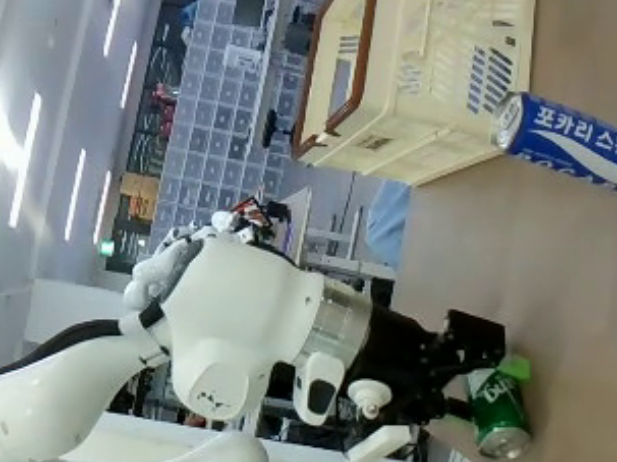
Of the spot at pixel (477, 29) and the spot at pixel (243, 117), the one sitting further away is the spot at pixel (243, 117).
Measured from the camera, the spot at pixel (406, 151) is 0.945 m away.
The spot at pixel (467, 159) is at a depth of 0.924 m.
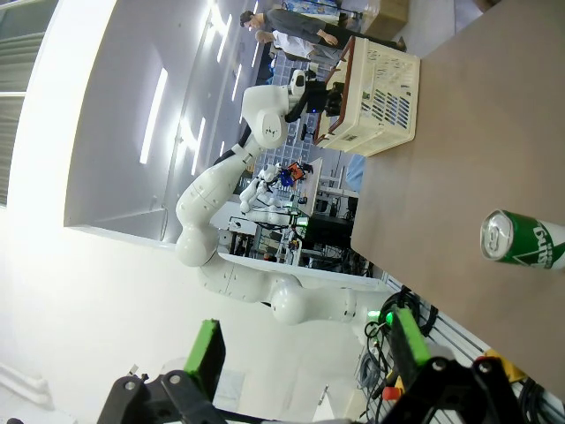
Of the spot at pixel (127, 407) and the spot at pixel (71, 201), the one sitting further away is the spot at pixel (71, 201).
Measured from the camera, the spot at pixel (440, 293) is 0.528 m away.
The spot at pixel (178, 47) is at a depth of 3.138 m.
